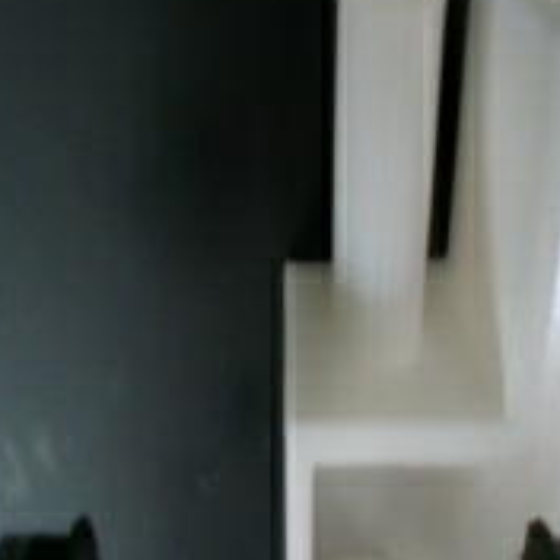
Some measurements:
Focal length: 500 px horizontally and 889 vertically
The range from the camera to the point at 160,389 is 0.105 m.
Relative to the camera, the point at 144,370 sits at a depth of 0.104 m.
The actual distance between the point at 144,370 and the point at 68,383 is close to 0.016 m.
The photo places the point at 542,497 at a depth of 0.110 m.
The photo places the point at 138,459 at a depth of 0.109 m.
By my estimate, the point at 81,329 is 0.101 m from the camera.
